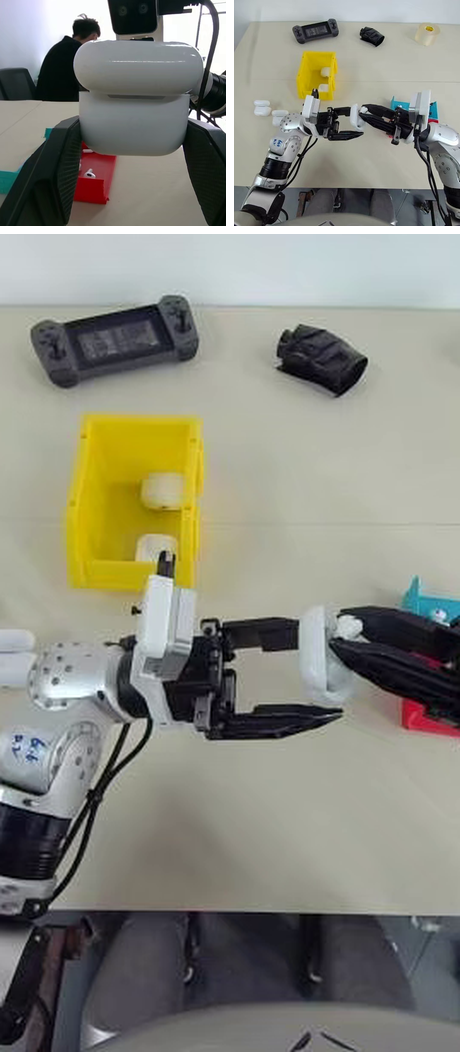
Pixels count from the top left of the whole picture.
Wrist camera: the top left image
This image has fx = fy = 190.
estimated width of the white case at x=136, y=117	0.05 m.
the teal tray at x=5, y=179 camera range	0.26 m.
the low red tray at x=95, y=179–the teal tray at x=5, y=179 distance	0.13 m.
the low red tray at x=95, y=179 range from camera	0.24 m.
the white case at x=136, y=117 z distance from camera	0.08 m.
